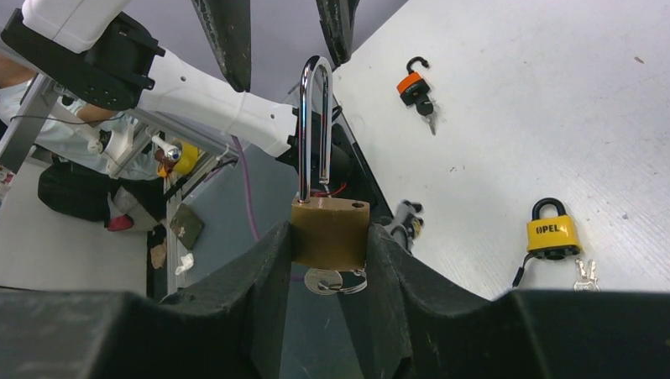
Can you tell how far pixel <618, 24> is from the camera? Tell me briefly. The camera's distance to pixel <618, 24> comes out to 43.3 centimetres.
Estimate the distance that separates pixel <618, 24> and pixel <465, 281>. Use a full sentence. Measured in 3D, the distance from pixel <618, 24> to pixel <465, 281> is 36.2 centimetres.
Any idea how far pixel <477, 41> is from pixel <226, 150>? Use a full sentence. A string stretched from pixel <477, 41> to pixel <226, 150> would measure 58.5 centimetres.
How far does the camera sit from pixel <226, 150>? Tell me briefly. The z-distance from the camera to pixel <226, 150> is 86.6 centimetres.
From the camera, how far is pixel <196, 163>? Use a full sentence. From where the picture was taken, pixel <196, 163> is about 100.1 centimetres away.
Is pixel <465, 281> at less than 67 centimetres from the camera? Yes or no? Yes
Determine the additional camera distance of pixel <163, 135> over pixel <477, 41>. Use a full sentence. The front-to-back separation from pixel <477, 41> back to pixel <163, 135> is 47.7 centimetres.
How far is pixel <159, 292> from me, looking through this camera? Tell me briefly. The depth of pixel <159, 292> is 239.7 centimetres.
